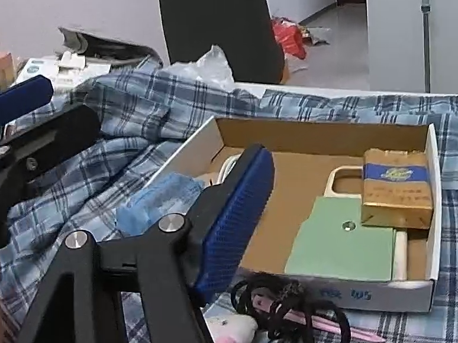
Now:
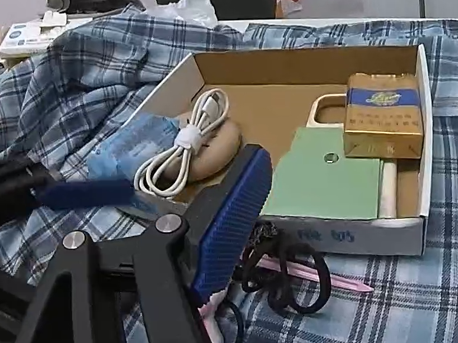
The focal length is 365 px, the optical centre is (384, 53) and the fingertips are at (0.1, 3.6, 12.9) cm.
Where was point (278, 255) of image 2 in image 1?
[302, 310]
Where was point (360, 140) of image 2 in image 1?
[376, 211]
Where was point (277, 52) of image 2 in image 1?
[295, 122]
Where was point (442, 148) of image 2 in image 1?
[448, 218]
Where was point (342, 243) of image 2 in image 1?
[360, 301]
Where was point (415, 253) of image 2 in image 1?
[423, 310]
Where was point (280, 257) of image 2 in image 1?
[305, 312]
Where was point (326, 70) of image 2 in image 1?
[342, 143]
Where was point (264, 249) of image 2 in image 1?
[290, 304]
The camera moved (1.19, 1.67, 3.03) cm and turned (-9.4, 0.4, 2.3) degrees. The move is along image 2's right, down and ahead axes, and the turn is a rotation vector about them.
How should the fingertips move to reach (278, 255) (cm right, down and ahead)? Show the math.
Same point in image 1: (302, 310)
Lens distortion: large, but it has little effect on this depth
Without the rotation = (302, 310) rotated by (9.4, -0.4, -2.3) degrees = (315, 232)
Shift in x = 315 - 278 = 37 px
Pixels from centre = 315 - 384 = -69 px
Depth = (focal length * move right - pixels from centre * move ahead) / shift = (365 * 1.19 - (-69) * 3.03) / 37 = (434.35 - (-209.07)) / 37 = 643.42 / 37 = 17.4 cm
Right of the camera ~ -5.9 cm
Down from the camera ~ 11.2 cm
From the fingertips = (right, down, depth) - fingertips = (-5.9, 11.2, 17.4) - (0.1, 3.6, 12.9) = (-6.0, 7.6, 4.5) cm
Between the fingers? no
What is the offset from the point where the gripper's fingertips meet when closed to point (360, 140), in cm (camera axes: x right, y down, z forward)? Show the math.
Same point in image 1: (376, 211)
Lens distortion: large, but it has little effect on this depth
Without the rotation = (376, 211) rotated by (9.4, -0.4, -2.3) degrees = (379, 144)
Shift in x = 379 - 360 = 19 px
Pixels from centre = 379 - 384 = -5 px
Depth = (focal length * move right - pixels from centre * move ahead) / shift = (365 * 1.19 - (-5) * 3.03) / 19 = (434.35 - (-15.15)) / 19 = 449.5 / 19 = 23.7 cm
Right of the camera ~ -1.6 cm
Down from the camera ~ 5.8 cm
From the fingertips = (right, down, depth) - fingertips = (-1.6, 5.8, 23.7) - (0.1, 3.6, 12.9) = (-1.7, 2.2, 10.8) cm
Between the fingers? no
